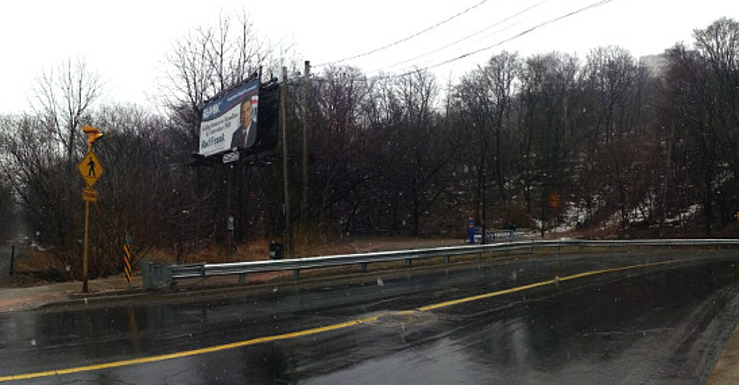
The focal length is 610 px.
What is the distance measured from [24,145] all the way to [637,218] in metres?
50.6

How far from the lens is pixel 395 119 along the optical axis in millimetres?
61290

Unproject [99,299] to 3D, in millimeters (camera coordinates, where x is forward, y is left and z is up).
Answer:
(13869, 6251, -2460)

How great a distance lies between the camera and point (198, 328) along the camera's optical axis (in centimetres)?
982

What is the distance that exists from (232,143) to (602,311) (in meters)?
16.3

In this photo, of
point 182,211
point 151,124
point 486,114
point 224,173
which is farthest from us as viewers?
point 486,114

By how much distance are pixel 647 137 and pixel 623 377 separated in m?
69.5

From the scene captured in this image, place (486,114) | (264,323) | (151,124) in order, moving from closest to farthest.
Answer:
(264,323)
(151,124)
(486,114)

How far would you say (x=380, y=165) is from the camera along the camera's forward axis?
5579 centimetres

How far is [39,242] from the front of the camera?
1441 inches

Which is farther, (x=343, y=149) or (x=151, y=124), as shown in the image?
(x=151, y=124)

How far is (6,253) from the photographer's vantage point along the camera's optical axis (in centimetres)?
4977

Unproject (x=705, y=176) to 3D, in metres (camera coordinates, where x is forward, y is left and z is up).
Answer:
(50.98, -26.84, 1.34)

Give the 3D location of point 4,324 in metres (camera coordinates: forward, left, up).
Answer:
(10.50, 6.44, -2.33)

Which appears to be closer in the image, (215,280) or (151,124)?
(215,280)

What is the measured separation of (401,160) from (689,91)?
26884 millimetres

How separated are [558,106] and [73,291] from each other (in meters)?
68.6

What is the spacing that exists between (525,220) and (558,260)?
38112 millimetres

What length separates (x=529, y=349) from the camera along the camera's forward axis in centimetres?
852

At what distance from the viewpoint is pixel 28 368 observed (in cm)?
711

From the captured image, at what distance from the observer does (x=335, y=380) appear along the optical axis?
6.75m

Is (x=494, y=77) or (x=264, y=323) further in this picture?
(x=494, y=77)

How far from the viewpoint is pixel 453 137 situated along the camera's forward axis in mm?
64701
